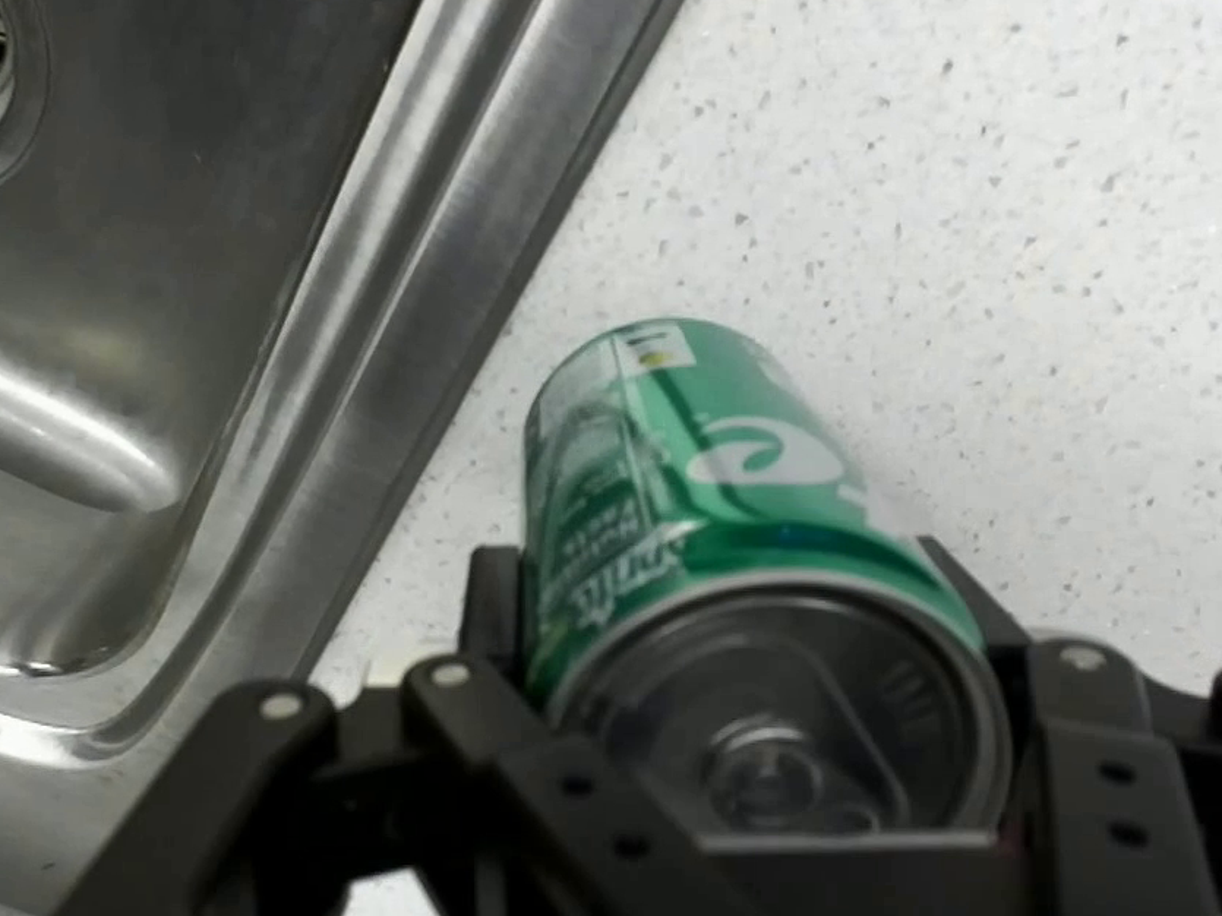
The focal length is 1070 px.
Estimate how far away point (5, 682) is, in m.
0.349
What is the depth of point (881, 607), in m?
0.126
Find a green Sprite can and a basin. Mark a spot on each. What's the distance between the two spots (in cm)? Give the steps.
Green Sprite can: at (754, 644), depth ≈ 12.8 cm
Basin: at (51, 245), depth ≈ 40.1 cm
Gap in the image plane ≈ 22.8 cm
Depth gap = 40.1 - 12.8 = 27.3 cm
Straight-line distance = √(gap in the image plane² + depth gap²) = √(22.8² + 27.3²) = 35.6 cm
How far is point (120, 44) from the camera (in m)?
0.367
